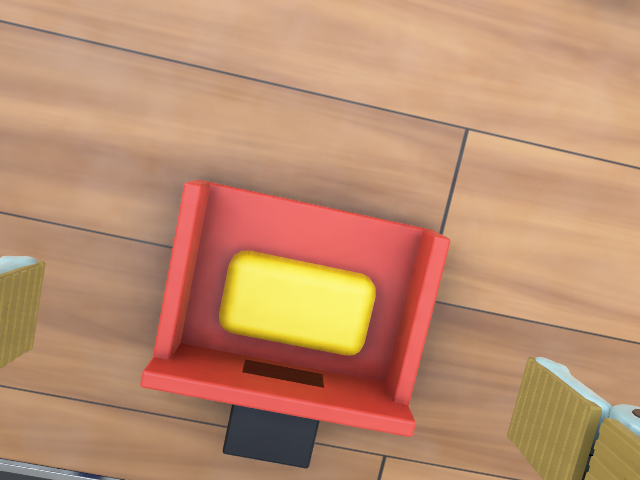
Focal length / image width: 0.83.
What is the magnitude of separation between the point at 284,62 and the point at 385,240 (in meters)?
0.12

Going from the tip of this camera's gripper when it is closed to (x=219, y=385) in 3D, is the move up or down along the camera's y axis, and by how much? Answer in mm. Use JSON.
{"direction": "down", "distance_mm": 37}

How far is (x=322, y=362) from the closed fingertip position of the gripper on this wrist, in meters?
0.15

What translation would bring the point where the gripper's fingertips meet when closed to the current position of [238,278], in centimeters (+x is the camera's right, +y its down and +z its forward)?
(-3.4, -1.9, 11.3)

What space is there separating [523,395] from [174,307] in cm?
18.6

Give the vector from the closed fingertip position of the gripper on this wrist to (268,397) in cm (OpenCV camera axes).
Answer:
(-1.5, 4.3, 9.0)

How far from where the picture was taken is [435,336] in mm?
347

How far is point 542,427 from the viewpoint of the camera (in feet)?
0.59

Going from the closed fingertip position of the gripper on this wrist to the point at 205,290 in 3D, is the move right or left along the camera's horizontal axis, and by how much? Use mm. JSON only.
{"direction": "left", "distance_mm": 57}

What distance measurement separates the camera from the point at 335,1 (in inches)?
12.36

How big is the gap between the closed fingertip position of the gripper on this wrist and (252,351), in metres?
0.14

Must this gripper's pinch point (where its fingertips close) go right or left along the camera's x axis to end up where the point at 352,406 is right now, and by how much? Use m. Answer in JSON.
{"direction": "right", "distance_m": 0.030}

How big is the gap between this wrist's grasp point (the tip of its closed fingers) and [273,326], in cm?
11.8

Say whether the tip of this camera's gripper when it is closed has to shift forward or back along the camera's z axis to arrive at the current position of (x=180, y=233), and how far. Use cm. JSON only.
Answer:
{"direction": "forward", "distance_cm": 9.5}

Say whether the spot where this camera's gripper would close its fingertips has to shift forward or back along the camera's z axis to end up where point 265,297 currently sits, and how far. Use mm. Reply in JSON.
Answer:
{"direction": "forward", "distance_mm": 114}

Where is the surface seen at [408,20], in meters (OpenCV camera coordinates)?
(0.053, -0.130, 0.317)

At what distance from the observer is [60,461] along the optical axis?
1.145 ft

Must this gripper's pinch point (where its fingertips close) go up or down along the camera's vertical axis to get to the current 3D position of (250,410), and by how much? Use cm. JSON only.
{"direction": "down", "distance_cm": 5.7}

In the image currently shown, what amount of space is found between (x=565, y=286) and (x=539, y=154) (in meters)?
0.09

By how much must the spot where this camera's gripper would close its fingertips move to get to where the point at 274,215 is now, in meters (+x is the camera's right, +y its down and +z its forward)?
(-0.015, -0.055, 0.126)
